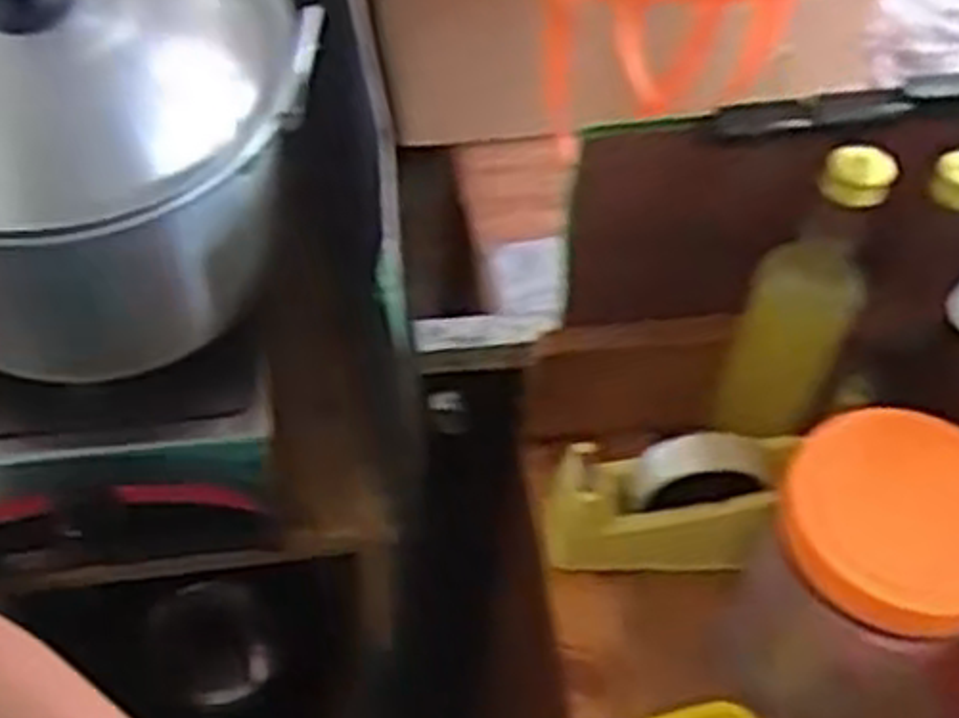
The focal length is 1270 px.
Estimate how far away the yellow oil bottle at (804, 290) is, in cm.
74.1
